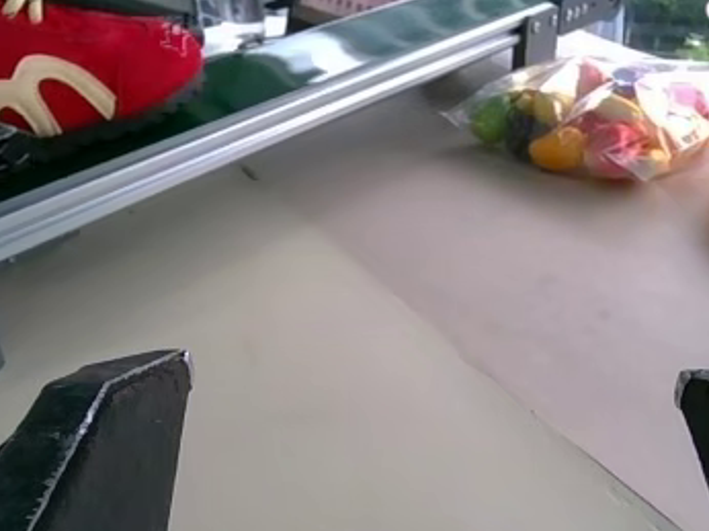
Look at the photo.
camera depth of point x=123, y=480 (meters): 0.075
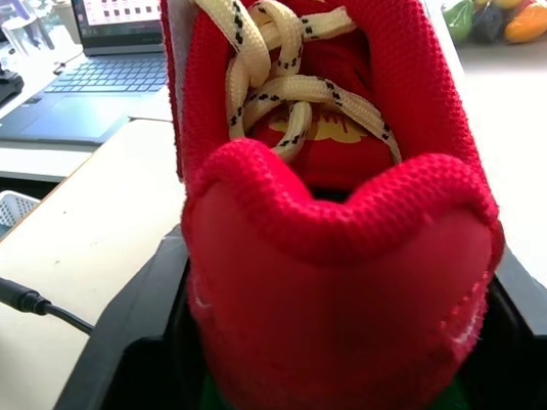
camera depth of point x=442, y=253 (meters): 0.054
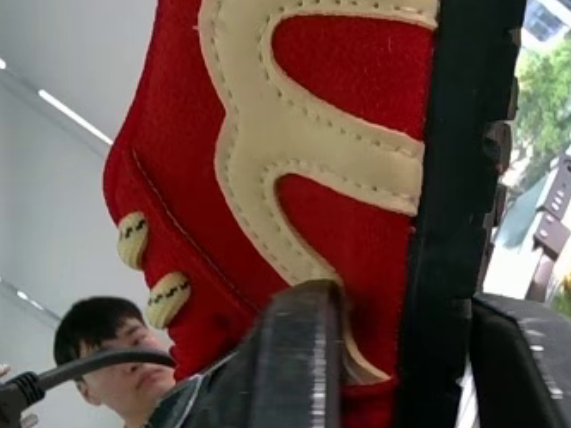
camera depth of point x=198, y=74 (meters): 0.117
